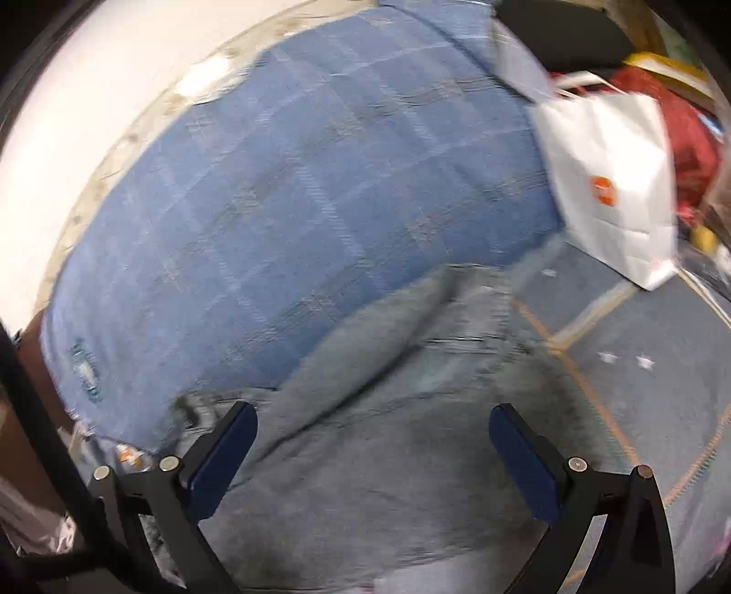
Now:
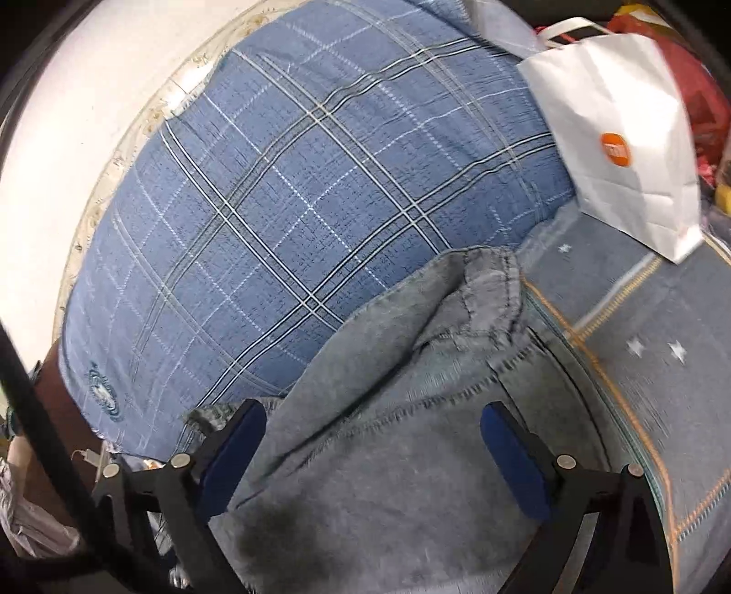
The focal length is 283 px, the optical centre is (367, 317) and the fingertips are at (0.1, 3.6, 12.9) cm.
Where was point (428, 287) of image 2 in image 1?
[426, 296]
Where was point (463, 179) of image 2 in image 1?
[470, 204]
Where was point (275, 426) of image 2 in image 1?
[272, 413]
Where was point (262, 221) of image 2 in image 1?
[279, 217]
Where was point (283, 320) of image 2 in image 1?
[288, 313]
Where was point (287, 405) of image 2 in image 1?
[284, 395]
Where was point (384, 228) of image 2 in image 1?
[395, 238]
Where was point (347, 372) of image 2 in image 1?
[345, 366]
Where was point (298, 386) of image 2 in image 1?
[296, 377]
